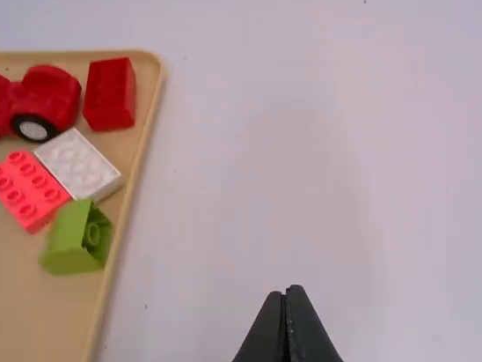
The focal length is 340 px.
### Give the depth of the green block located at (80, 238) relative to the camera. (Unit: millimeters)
184 mm.

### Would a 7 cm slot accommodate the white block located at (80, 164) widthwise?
Yes.

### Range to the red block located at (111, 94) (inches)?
9.7 in.

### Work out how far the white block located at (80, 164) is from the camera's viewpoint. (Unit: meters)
0.230 m.

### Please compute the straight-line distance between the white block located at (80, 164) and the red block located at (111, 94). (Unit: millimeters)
56 mm.

